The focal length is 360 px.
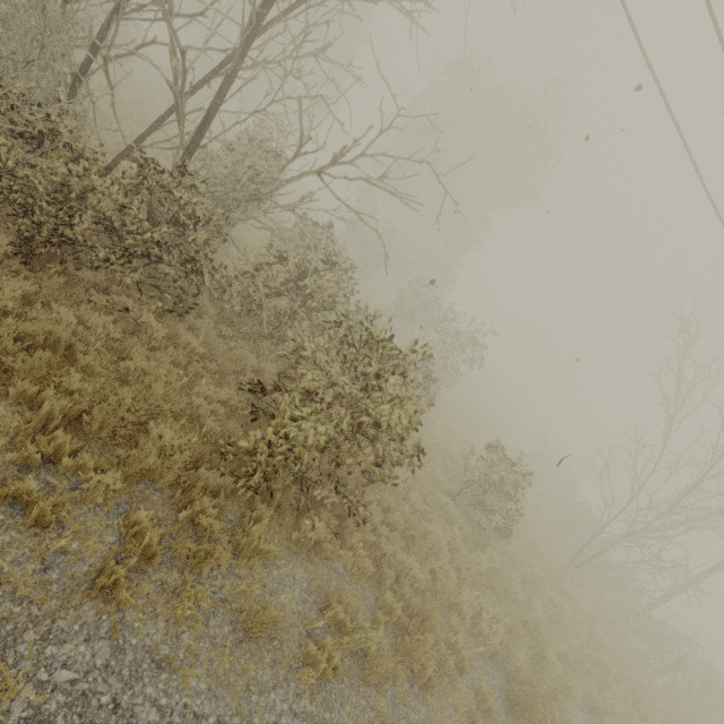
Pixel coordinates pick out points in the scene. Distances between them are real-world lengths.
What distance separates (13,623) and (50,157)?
5.90m

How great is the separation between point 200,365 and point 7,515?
3745 mm

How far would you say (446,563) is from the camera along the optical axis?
8188mm

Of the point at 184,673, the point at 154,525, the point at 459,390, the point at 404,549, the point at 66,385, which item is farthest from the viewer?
the point at 459,390

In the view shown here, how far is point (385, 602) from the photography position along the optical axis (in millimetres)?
5922

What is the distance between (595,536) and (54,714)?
17320 mm

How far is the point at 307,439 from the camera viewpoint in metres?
5.31

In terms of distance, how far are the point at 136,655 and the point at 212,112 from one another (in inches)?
288

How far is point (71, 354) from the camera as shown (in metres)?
5.19

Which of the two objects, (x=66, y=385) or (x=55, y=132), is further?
(x=55, y=132)

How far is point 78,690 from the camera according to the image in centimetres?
293

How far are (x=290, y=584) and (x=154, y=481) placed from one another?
7.55 feet

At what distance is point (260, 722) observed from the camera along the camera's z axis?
3.58 meters

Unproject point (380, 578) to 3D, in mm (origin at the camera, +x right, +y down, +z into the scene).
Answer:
(332, 3857, 6445)

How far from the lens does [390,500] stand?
816 cm

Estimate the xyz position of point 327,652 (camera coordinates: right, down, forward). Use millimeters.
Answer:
(-438, 3685, 4598)

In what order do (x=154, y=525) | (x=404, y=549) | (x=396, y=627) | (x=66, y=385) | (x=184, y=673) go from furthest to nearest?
1. (x=404, y=549)
2. (x=396, y=627)
3. (x=66, y=385)
4. (x=154, y=525)
5. (x=184, y=673)

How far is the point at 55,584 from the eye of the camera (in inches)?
129

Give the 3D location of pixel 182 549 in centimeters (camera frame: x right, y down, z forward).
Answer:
(-206, 215, 416)

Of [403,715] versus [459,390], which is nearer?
[403,715]

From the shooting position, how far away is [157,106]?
17.1 m

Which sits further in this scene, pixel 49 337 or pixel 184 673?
pixel 49 337
